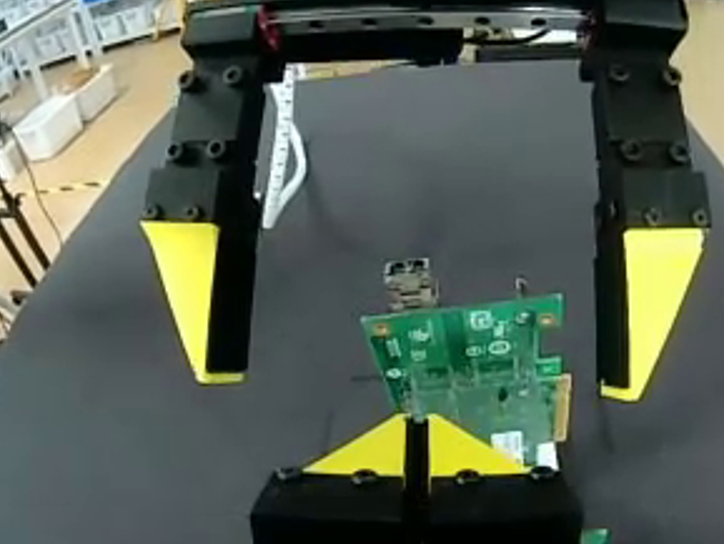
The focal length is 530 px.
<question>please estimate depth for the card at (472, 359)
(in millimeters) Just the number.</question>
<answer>182</answer>
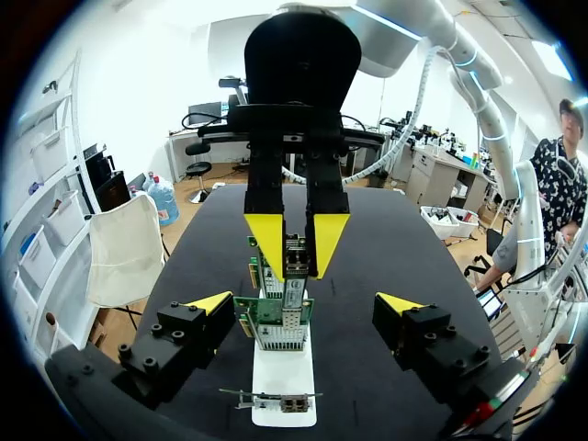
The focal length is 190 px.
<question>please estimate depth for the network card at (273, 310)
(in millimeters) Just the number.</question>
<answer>155</answer>
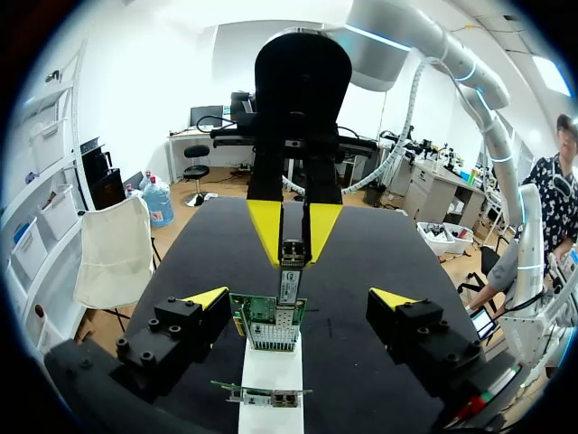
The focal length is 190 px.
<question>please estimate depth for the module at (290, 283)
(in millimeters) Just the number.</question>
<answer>127</answer>
